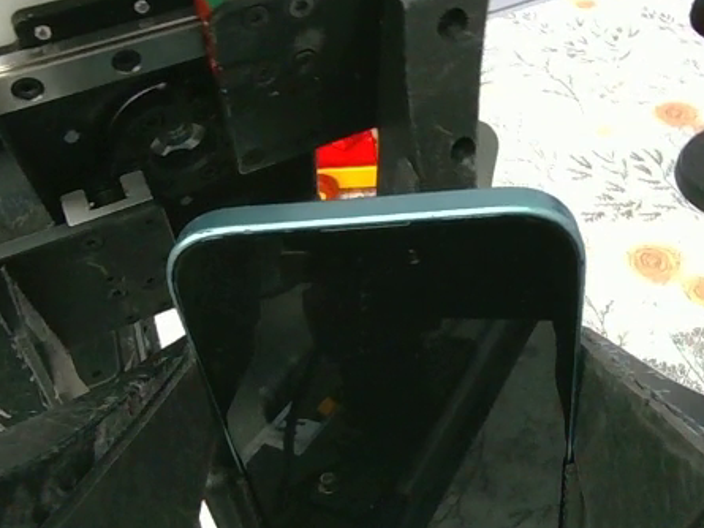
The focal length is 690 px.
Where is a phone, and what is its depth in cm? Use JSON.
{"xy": [367, 307], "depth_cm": 11.7}
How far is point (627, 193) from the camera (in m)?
0.525
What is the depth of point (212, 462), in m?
0.136
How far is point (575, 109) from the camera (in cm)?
61.0
